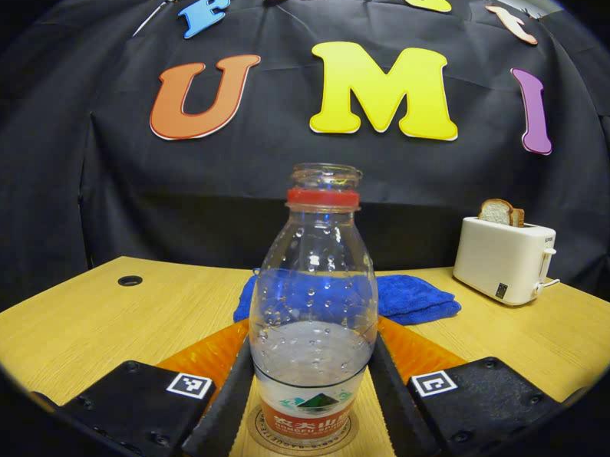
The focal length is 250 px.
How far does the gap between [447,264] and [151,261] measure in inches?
28.98

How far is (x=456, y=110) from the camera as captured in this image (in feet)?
1.412

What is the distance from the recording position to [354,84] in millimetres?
437

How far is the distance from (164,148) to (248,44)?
1.220ft

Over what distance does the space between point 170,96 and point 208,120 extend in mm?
163

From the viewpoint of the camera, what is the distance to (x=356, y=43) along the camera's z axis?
16.46 inches

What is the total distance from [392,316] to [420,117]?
45.5cm

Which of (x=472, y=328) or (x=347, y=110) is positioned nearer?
(x=472, y=328)

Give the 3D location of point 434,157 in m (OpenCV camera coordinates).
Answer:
(0.278, -0.172, 0.455)

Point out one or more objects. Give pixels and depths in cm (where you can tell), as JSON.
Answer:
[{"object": "folded blue towel", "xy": [409, 297], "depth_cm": 32.3}, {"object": "clear water bottle", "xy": [314, 307]}, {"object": "wooden table", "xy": [79, 315]}, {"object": "white toaster", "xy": [504, 259], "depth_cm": 31.3}, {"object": "round coaster", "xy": [303, 448]}]

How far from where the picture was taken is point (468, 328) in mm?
261

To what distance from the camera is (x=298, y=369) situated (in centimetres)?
8.9

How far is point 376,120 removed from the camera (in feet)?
1.471

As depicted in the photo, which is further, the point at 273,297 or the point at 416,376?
the point at 273,297

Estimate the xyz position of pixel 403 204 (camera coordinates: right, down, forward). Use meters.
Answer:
(0.203, -0.056, 0.476)

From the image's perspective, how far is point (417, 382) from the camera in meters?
0.064

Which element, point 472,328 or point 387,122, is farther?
point 387,122

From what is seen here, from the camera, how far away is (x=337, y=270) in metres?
0.093
